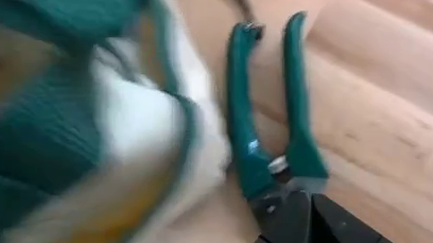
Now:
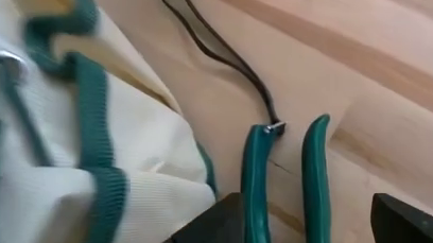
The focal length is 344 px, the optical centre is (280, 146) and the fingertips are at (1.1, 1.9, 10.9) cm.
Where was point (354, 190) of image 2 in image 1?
[327, 84]
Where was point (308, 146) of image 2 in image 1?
[287, 37]
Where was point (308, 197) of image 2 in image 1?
[289, 82]
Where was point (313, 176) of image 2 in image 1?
[292, 64]
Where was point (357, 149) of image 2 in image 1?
[329, 48]
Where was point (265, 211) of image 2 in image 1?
[249, 105]
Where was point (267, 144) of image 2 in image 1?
[248, 44]
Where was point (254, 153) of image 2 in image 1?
[236, 49]
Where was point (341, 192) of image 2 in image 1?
[316, 87]
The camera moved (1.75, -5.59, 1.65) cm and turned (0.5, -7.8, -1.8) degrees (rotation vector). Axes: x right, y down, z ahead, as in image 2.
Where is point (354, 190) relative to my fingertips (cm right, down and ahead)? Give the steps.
Match in image 1: (327, 84)
Lens distortion: small
Corrected for the turn = (327, 84) rotated by (-0.5, 7.8, 1.8) degrees = (378, 88)
Parallax in y = 88 - 190 = -102 px
Pixels from centre = 88 - 146 = -58 px
Depth = (focal length * move down - pixels from centre * move ahead) / parallax = (344 * (-5.59) - (-58) * 1.65) / (-102) = (-1922.96 - (-95.7)) / (-102) = -1827.26 / (-102) = 17.9 cm
Right of the camera = (x - centre x) * depth / focal length = (354 - 280) * 17.9 / 344 = 3.9 cm
Down from the camera = (y - centre y) * depth / focal length = (190 - 146) * 17.9 / 344 = 2.3 cm
From the fingertips = (right, down, depth) - fingertips = (3.9, 2.3, 17.9) - (1.1, 1.9, 10.9) = (2.8, 0.4, 7.0) cm
Between the fingers? no
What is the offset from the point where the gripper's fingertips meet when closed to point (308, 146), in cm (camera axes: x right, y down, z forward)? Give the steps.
Match in image 1: (287, 37)
Lens distortion: small
Corrected for the turn = (287, 37) rotated by (-0.5, 7.8, 1.8) degrees = (338, 40)
Parallax in y = 40 - 146 = -106 px
Pixels from centre = 40 - 146 = -106 px
Depth = (focal length * move down - pixels from centre * move ahead) / parallax = (344 * (-5.59) - (-106) * 1.65) / (-106) = (-1922.96 - (-174.9)) / (-106) = -1748.06 / (-106) = 16.5 cm
Right of the camera = (x - centre x) * depth / focal length = (308 - 280) * 16.5 / 344 = 1.3 cm
Down from the camera = (y - centre y) * depth / focal length = (146 - 146) * 16.5 / 344 = 0.0 cm
From the fingertips = (right, down, depth) - fingertips = (1.3, 0.0, 16.5) - (1.1, 1.9, 10.9) = (0.2, -1.9, 5.6) cm
Between the fingers? no
